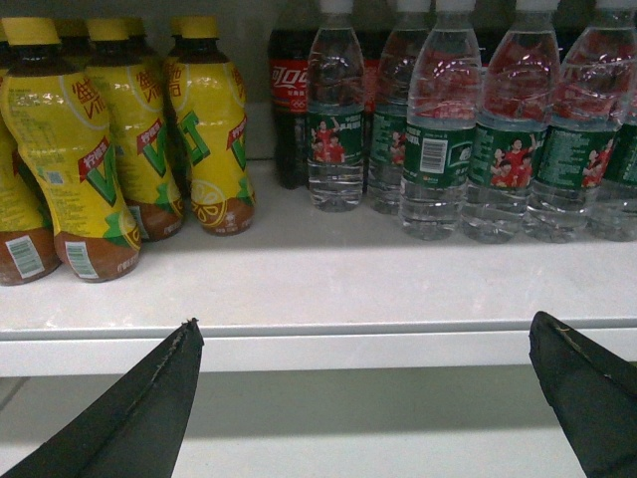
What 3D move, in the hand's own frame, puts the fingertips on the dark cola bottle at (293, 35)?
The gripper should go 1.6 inches left, 2.0 inches up and 16.6 inches forward.

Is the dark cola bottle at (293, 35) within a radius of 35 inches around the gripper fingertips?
Yep.

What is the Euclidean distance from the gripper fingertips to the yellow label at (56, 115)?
Distance is 11.4 inches.

